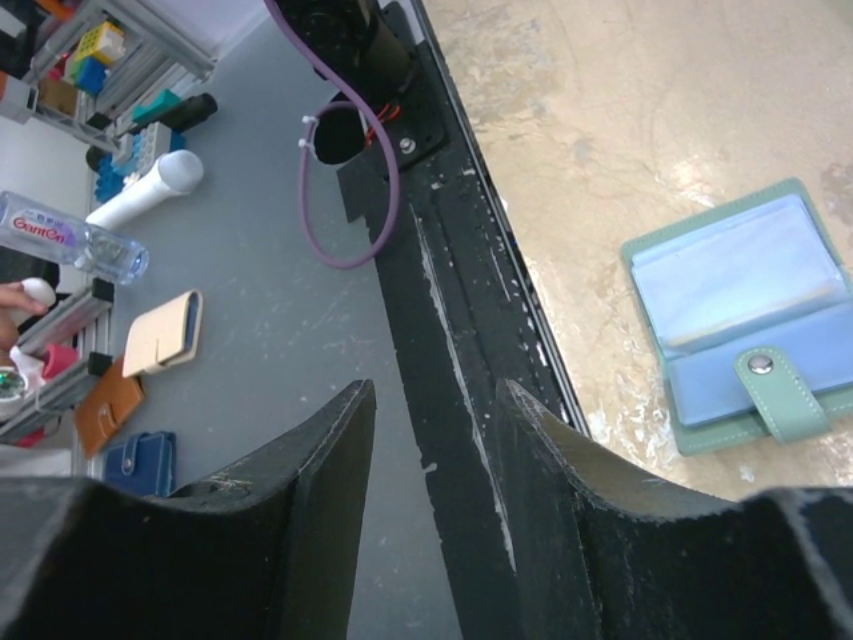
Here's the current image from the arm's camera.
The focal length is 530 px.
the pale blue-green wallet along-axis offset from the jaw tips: 0.120 metres
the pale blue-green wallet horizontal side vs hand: right
